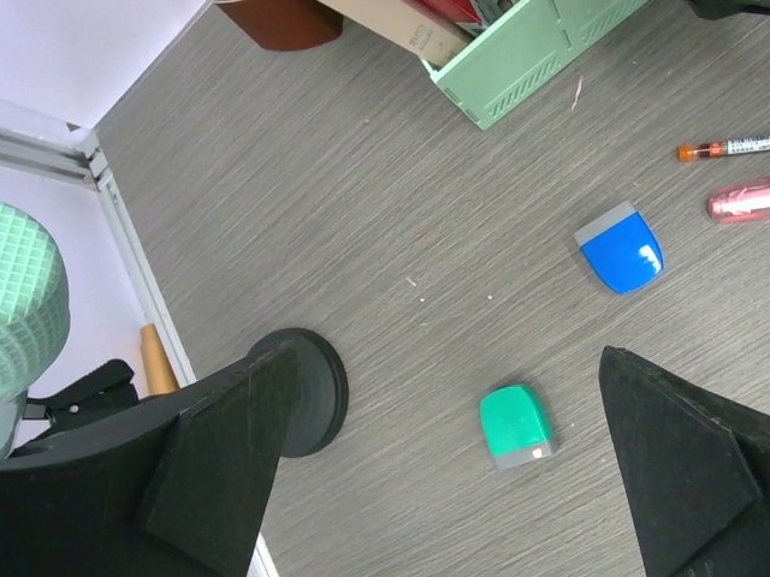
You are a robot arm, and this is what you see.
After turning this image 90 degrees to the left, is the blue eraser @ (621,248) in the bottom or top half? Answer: top
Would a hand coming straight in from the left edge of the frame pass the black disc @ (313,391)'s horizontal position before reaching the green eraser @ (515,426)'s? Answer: yes
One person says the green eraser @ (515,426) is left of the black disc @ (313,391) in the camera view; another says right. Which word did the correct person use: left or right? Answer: right
